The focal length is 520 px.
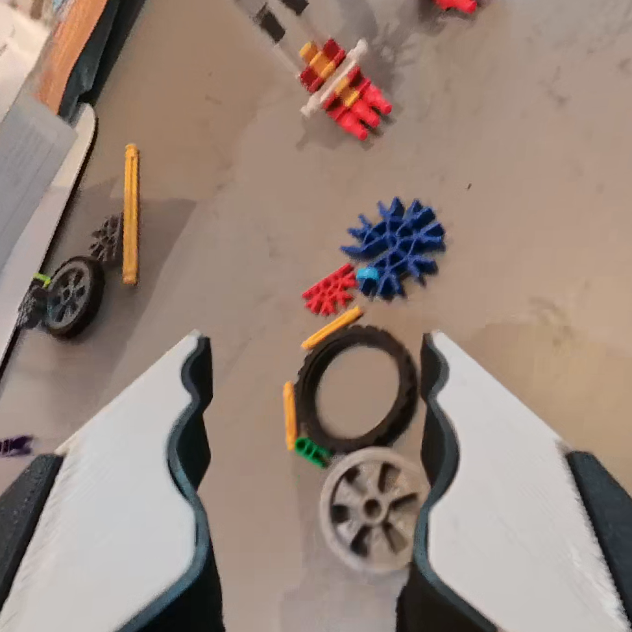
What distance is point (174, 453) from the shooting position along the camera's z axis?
0.09 meters

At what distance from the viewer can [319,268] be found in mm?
209

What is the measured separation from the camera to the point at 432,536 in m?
0.07

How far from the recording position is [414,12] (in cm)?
23.3

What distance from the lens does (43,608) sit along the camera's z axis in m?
0.06

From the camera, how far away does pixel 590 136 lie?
6.80 inches
